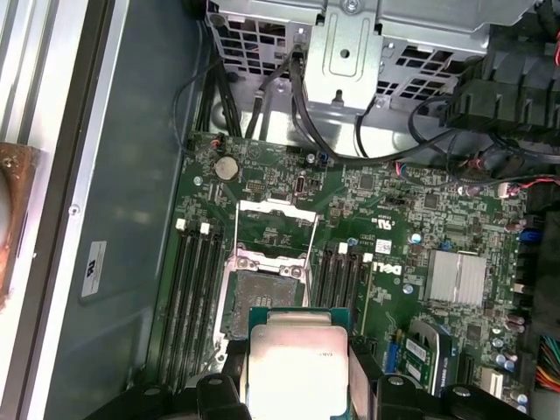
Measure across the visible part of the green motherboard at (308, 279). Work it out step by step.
Real size: about 29.8 cm
Edges: (165, 255), (508, 313)
Apparent size = sqrt((508 - 165)^2 + (313 - 255)^2) = 348 px
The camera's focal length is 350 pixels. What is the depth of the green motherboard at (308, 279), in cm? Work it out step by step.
Distance from the camera = focal length * real size / apparent size = 350 * 29.8 / 348 = 30.0 cm
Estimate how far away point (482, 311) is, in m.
0.29
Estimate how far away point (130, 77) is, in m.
0.19
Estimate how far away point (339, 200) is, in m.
0.30
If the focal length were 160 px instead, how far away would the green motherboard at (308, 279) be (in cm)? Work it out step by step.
Distance from the camera = focal length * real size / apparent size = 160 * 29.8 / 348 = 13.7 cm
